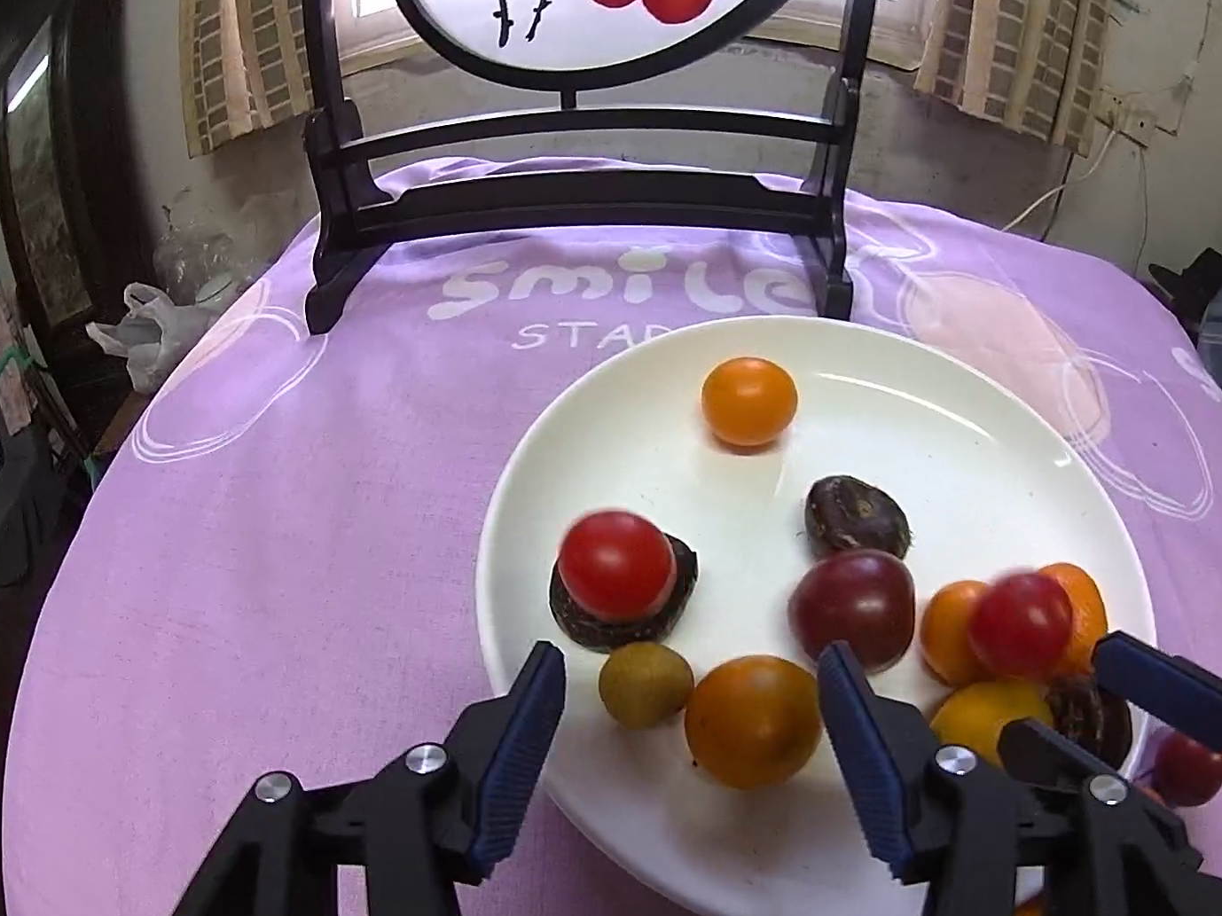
1. Does a 6 cm opening suffice to grasp the yellow-green fruit seen at (646, 681) across its width? Return JSON.
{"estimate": true}
2. Estimate the camera's range to the yellow-green fruit seen at (646, 681). [centimetres] Return JSON.
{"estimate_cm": 14}
3. How much distance separates the camera from the white plate seen at (990, 489)? [centimetres] Return JSON.
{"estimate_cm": 23}
